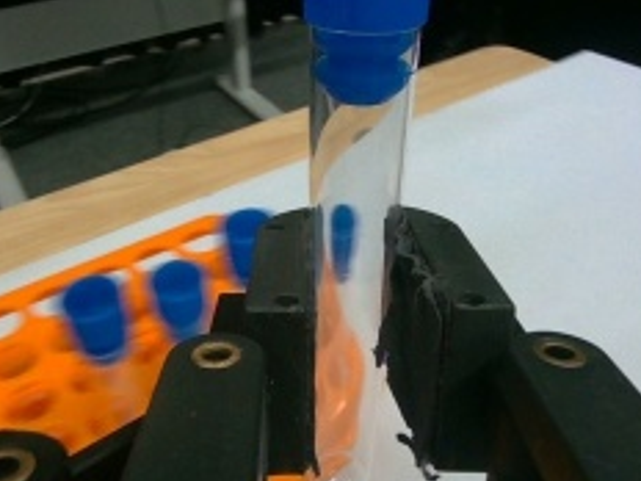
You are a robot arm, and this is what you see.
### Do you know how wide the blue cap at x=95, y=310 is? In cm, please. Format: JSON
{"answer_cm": 1.2}

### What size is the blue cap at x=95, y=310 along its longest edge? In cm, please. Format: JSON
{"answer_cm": 2.3}

